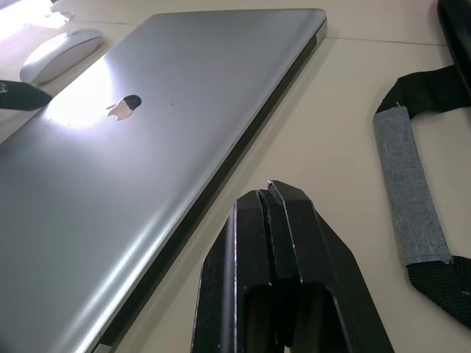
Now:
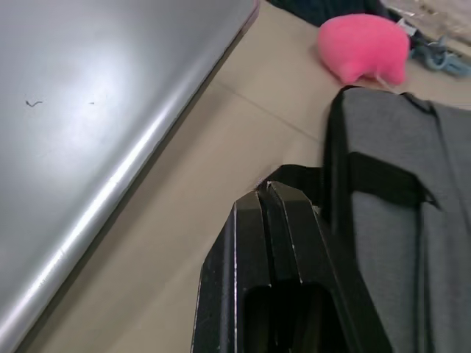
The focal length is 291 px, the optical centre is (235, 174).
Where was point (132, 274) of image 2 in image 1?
hidden
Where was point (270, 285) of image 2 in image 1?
on the gripper
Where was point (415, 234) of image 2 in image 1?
out of view
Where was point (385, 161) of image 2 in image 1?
out of view
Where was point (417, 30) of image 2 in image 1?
out of view
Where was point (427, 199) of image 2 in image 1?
out of view
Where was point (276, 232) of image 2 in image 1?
on the gripper
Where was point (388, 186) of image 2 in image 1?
out of view
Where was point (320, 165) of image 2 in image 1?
[450, 63]
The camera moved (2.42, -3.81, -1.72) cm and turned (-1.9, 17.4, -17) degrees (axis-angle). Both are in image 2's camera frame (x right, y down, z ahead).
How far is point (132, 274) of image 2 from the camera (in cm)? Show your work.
Same point in image 1: hidden, so can't triangulate
Estimated depth: about 16.3 cm
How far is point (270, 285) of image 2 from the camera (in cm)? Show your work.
Same point in image 1: it moves with the camera, so can't triangulate
Estimated depth: about 5.6 cm
